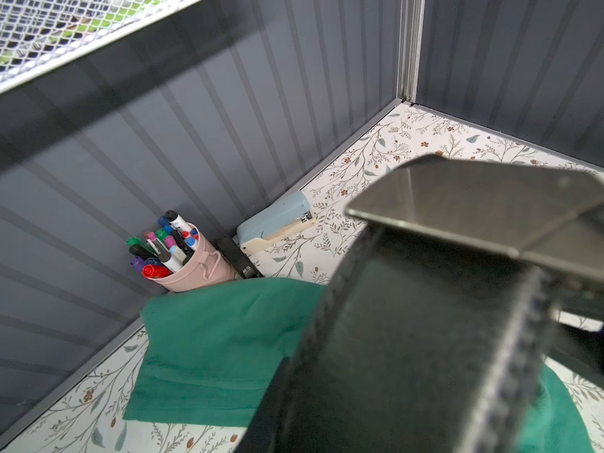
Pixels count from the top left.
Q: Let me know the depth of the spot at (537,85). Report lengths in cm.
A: 46.1 cm.
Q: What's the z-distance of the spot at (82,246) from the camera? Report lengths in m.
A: 0.393 m.
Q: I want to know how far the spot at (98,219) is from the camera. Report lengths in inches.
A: 15.3 in.
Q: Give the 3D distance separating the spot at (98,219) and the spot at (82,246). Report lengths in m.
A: 0.044 m.
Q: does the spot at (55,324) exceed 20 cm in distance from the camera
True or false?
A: True.
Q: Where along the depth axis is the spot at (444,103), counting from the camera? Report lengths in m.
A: 0.633 m.
